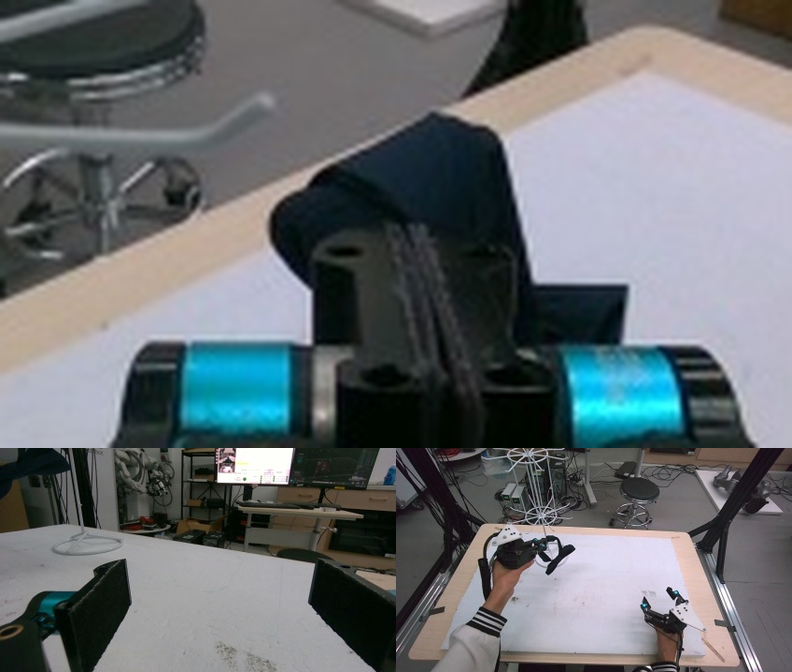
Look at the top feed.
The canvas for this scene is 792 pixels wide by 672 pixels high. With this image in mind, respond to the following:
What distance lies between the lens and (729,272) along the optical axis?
483 mm

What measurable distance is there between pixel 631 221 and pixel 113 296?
25.7cm

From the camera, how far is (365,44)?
91.30 inches

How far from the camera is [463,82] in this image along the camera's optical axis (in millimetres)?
2166

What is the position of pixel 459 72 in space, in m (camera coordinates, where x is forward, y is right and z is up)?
(2.210, 0.129, 0.324)

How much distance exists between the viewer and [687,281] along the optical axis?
1.567 feet

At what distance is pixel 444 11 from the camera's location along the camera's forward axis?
2.368m

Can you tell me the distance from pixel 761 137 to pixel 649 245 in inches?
5.54

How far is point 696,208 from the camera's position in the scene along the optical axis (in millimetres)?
531

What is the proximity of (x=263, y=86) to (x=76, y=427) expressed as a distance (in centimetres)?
179.6

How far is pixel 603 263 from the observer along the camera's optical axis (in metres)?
0.486

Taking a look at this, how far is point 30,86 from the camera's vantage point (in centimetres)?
116.4

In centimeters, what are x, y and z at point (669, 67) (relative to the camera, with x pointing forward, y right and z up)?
(71.5, 18.4, 10.6)

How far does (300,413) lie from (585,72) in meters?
0.643

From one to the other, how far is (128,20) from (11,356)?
896mm

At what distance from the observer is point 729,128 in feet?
1.974

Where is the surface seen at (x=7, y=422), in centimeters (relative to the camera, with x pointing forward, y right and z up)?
(38.2, -15.3, -7.7)
